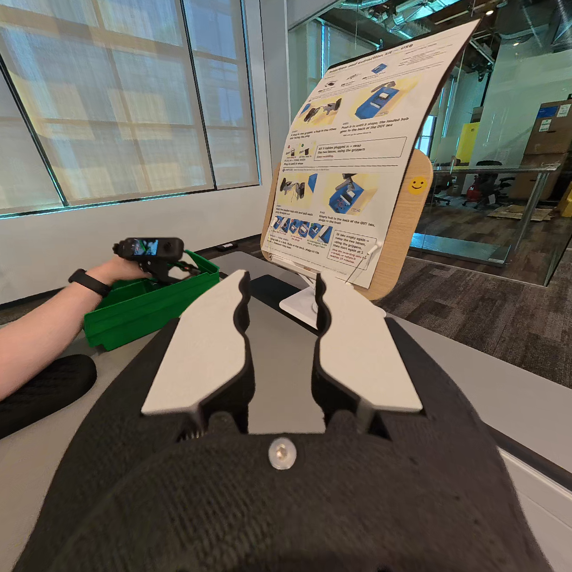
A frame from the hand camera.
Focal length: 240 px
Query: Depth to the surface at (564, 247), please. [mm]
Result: 1846mm or so.
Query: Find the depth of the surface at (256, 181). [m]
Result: Around 3.547m.
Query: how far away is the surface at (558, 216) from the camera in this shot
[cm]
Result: 391.0cm.
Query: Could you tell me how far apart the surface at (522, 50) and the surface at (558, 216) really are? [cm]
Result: It's about 299.2cm.
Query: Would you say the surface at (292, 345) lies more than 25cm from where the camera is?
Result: Yes.
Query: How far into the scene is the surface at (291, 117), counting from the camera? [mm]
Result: The camera is 3260mm from the surface at (291, 117).
